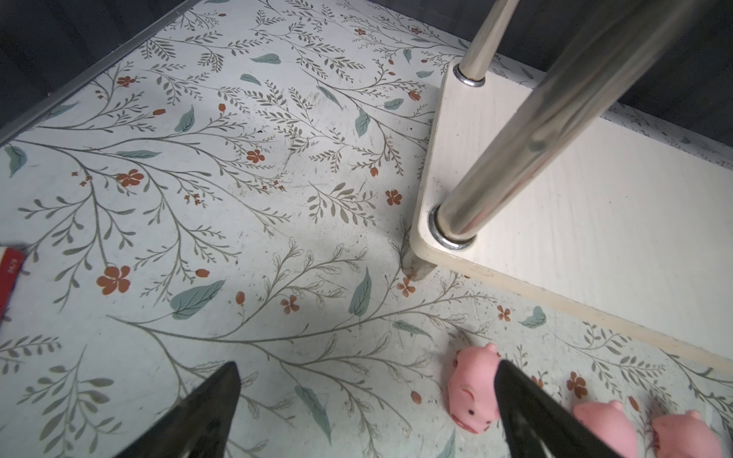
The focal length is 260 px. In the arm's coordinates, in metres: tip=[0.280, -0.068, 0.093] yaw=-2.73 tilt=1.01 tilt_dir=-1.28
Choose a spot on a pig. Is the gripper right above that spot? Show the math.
Pig: at (472, 396)
Going straight down, the gripper lands at: (339, 384)
Offset right in the image: about 0.077 m
Offset up in the image: about -0.007 m
Image right, in the arm's axes = (cos(yaw), sin(yaw)) = (cos(-2.73), sin(-2.73)) = (-0.916, -0.400)
Image up, in the arm's axes = (-sin(yaw), cos(yaw)) = (0.400, -0.916)
Move = offset right * image right + offset up * image up = 0.077 * (-0.916, -0.400) + (-0.007) * (0.400, -0.916) = (-0.073, -0.024) m
New position = tip + move = (0.280, -0.068) + (-0.073, -0.024) = (0.207, -0.092) m
Distance to move = sqrt((-0.073)^2 + (-0.024)^2) = 0.077 m
Lined up (within 0.02 m)? 0.077 >= 0.02, so no
